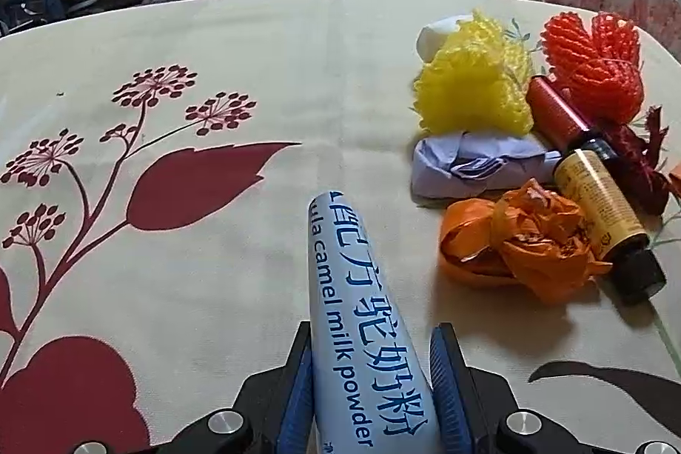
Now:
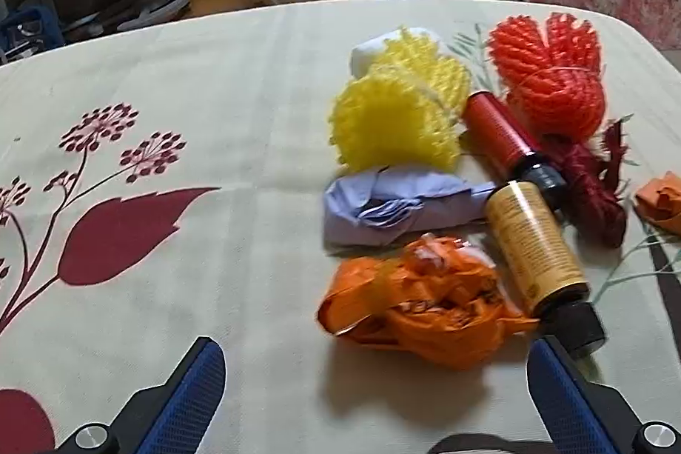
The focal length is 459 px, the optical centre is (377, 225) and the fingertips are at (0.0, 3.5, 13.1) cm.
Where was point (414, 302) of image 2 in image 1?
[527, 235]
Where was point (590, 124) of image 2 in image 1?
[631, 111]
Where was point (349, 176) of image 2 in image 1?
[434, 137]
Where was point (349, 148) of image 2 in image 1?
[433, 112]
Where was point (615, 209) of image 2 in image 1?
[661, 180]
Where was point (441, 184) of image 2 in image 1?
[520, 148]
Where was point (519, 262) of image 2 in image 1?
[591, 216]
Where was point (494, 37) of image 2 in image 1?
[548, 28]
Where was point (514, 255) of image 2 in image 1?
[586, 209]
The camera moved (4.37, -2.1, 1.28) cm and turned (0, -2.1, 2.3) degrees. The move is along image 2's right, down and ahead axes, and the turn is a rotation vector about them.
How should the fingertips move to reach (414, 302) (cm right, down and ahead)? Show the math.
In image 1: (527, 235)
Lens distortion: small
Corrected for the turn = (527, 235) rotated by (0, 2.1, -2.3) degrees = (546, 229)
Parallax in x = 546 - 414 = 132 px
Pixels from centre = 546 - 377 = 169 px
Depth = (focal length × move right - pixels from centre × move ahead) / parallax = (459 × 4.37 - 169 × 1.28) / 132 = (2005.83 - 216.32) / 132 = 1789.51 / 132 = 13.6 cm
Right of the camera = (x - centre x) × depth / focal length = (414 - 377) × 13.6 / 459 = 1.1 cm
Down from the camera = (y - centre y) × depth / focal length = (302 - 225) × 13.6 / 459 = 2.3 cm
From the fingertips = (right, down, depth) - fingertips = (1.1, 2.3, 13.6) - (0.0, 3.5, 13.1) = (1.1, -1.2, 0.5) cm
Between the fingers? maybe
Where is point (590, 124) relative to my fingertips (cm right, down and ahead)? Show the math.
In image 1: (631, 111)
Lens distortion: too large to triangulate
Depth ≈ 20.5 cm
Right of the camera ≈ 10.5 cm
Down from the camera ≈ -4.9 cm
From the fingertips = (right, down, depth) - fingertips = (10.5, -4.9, 20.5) - (0.0, 3.5, 13.1) = (10.5, -8.4, 7.4) cm
Between the fingers? no
